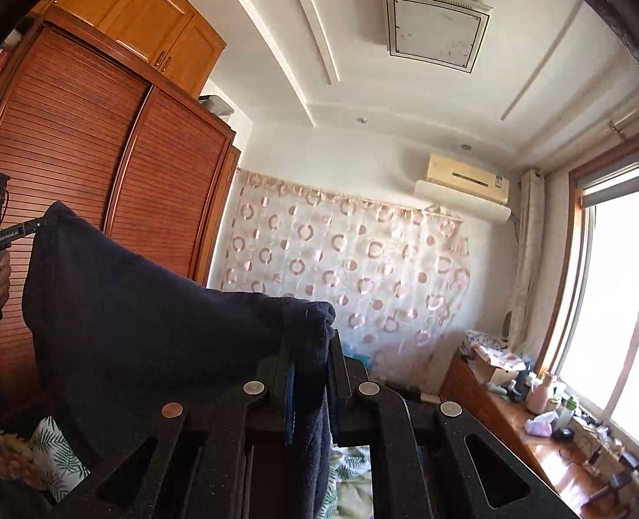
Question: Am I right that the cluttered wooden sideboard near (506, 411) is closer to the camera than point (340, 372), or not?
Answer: no

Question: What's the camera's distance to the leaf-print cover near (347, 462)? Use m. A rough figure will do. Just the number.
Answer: 0.79

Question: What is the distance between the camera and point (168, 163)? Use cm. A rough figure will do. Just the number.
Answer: 108

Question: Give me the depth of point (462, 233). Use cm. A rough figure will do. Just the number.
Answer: 201

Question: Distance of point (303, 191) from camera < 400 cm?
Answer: yes

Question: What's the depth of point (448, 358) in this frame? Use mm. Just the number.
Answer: 1989

